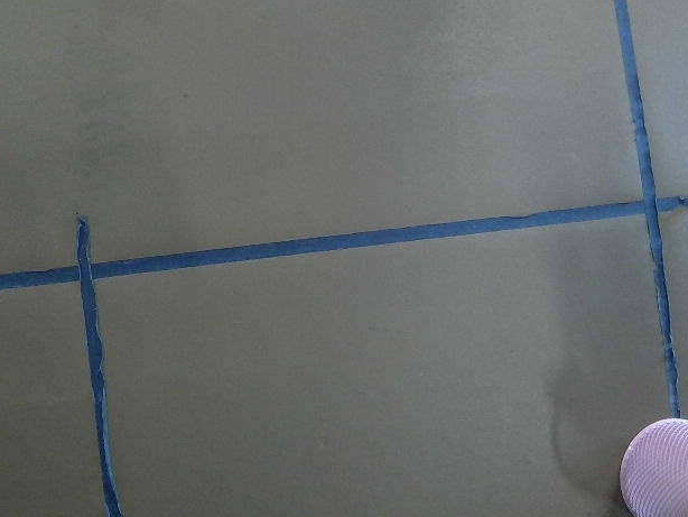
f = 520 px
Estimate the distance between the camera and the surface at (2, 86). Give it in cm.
34.5

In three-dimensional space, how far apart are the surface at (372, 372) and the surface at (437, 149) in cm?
16.3

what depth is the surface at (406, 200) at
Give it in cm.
36.6

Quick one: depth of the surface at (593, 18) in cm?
38.3

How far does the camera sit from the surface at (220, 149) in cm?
35.6

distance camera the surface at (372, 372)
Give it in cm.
36.0

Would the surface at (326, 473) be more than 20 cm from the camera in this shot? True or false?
true

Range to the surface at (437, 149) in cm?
36.9

